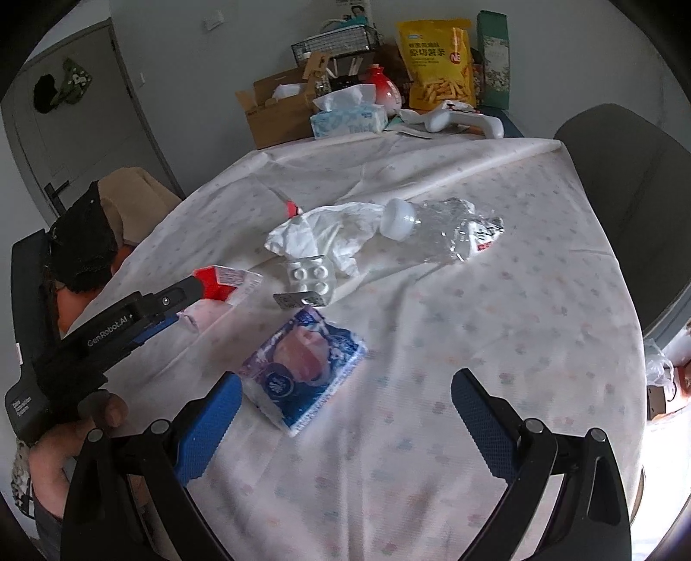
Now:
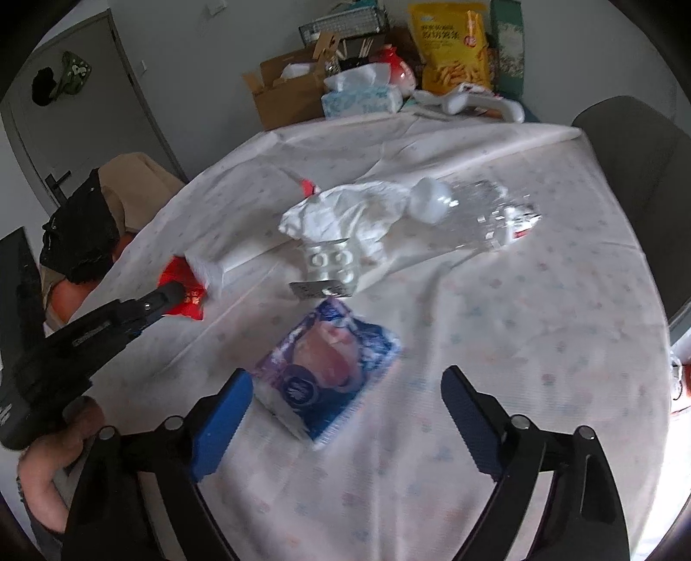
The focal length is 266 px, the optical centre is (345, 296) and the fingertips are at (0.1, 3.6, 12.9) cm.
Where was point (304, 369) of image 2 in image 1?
[283, 366]
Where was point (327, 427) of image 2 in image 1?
[301, 416]
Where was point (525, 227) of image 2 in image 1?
[488, 240]
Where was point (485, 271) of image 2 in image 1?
[450, 281]
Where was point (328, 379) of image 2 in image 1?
[303, 376]
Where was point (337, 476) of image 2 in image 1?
[311, 461]
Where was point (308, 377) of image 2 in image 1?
[286, 373]
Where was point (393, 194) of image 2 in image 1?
[368, 214]
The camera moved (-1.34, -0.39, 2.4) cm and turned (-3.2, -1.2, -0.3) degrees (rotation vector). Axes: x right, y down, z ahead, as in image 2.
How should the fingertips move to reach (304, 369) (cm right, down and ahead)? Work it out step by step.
In image 1: (283, 366)
Lens distortion: small
Corrected for the turn = (283, 366) rotated by (3.2, 1.2, 0.3) degrees = (289, 350)
Shift in y = 350 - 369 = -19 px
Pixels from centre = 350 - 296 = 54 px
Depth = (focal length * move down - pixels from centre * move ahead) / shift = (266 * (-0.39) - 54 * 2.4) / (-19) = (-103.74 - 129.6) / (-19) = -233.34 / (-19) = 12.3 cm
Right of the camera: about -2.0 cm
Down from the camera: about 3.5 cm
From the fingertips = (right, down, depth) - fingertips = (-2.0, 3.5, 12.3) - (0.1, 3.6, 12.9) = (-2.1, -0.1, -0.6) cm
Would the fingertips close on that exact spot? maybe
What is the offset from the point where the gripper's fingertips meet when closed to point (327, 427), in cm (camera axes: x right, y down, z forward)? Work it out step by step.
In image 1: (301, 416)
Lens distortion: small
Corrected for the turn = (301, 416) rotated by (3.2, 1.2, 0.3) degrees = (307, 398)
Shift in y = 398 - 427 = -29 px
Pixels from centre = 398 - 296 = 102 px
Depth = (focal length * move down - pixels from centre * move ahead) / shift = (266 * (-0.39) - 102 * 2.4) / (-29) = (-103.74 - 244.8) / (-29) = -348.54 / (-29) = 12.0 cm
Right of the camera: about -0.9 cm
Down from the camera: about 6.5 cm
From the fingertips = (right, down, depth) - fingertips = (-0.9, 6.5, 12.0) - (0.1, 3.6, 12.9) = (-1.0, 2.9, -0.9) cm
Would the fingertips close on that exact spot? no
